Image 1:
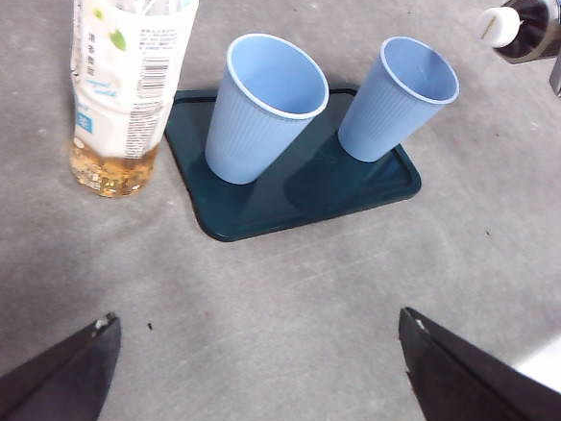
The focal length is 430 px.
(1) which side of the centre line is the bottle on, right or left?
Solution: left
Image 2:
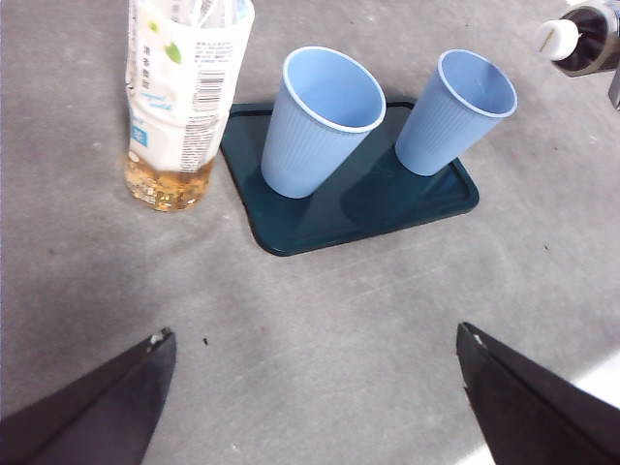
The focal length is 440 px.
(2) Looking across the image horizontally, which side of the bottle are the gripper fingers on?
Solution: right
